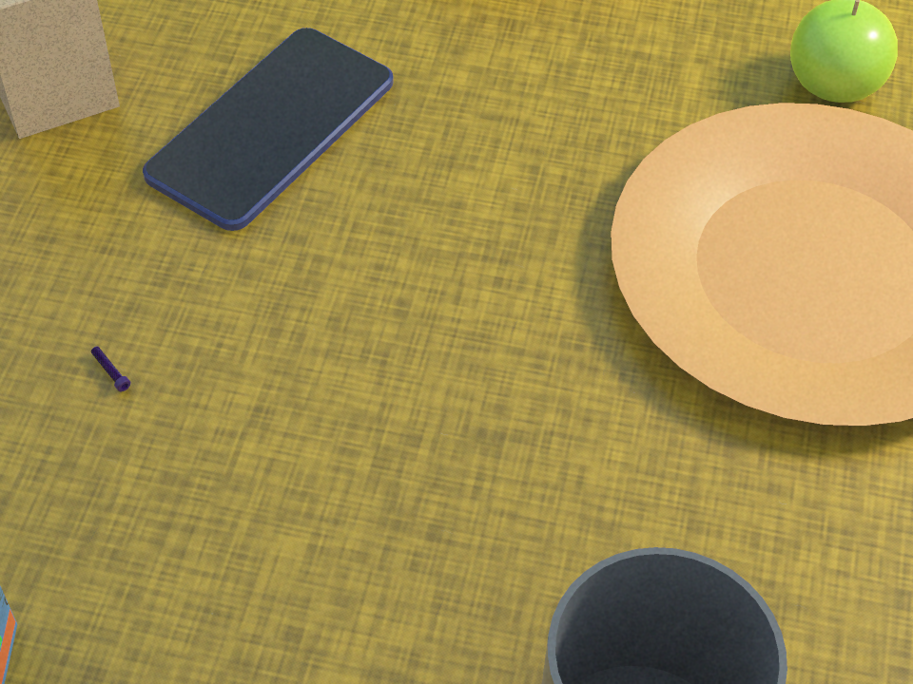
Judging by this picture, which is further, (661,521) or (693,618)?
(661,521)

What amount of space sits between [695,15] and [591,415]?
304mm

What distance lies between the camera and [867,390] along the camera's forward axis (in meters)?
0.808

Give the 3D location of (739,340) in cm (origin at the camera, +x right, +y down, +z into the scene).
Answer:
(14.5, -0.1, 83.3)

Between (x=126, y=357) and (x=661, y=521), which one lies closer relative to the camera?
(x=661, y=521)

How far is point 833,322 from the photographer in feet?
2.766

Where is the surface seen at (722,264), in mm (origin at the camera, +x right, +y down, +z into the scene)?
(142, -41, 865)

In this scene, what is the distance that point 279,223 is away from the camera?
2.897 ft

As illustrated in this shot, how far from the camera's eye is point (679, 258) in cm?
86.2

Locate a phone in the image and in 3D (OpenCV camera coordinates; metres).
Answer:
(267, 128), at (-0.106, -0.120, 0.914)

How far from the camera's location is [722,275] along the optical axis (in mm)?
861

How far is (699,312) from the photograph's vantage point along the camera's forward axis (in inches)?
33.11

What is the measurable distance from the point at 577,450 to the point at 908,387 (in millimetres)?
169

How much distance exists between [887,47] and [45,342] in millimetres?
488

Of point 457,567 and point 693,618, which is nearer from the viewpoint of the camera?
point 693,618

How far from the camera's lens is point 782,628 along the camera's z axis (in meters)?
0.743

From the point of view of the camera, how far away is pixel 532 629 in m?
0.740

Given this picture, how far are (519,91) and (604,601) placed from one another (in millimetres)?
378
